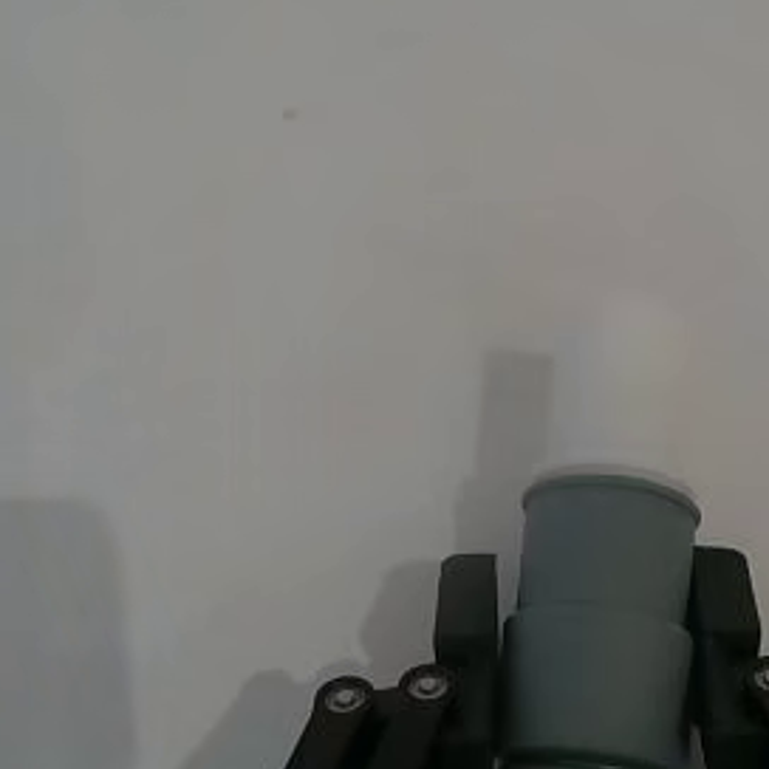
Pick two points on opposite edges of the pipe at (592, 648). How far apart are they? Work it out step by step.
Physical size ≈ 2.6 cm
Opposite edges: (507, 644), (691, 654)
Size in pixels = sqrt((691 - 507)^2 + (654 - 644)^2) = 184 px
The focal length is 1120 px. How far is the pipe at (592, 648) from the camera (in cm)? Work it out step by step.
Depth = focal length * physical size / size in pixels = 1120 * 2.6 / 184 = 15.8 cm
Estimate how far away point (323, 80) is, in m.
0.22
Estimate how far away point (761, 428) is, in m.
0.19
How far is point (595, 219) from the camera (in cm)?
21.1
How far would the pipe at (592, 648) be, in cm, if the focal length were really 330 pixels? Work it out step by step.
Depth = focal length * physical size / size in pixels = 330 * 2.6 / 184 = 4.7 cm
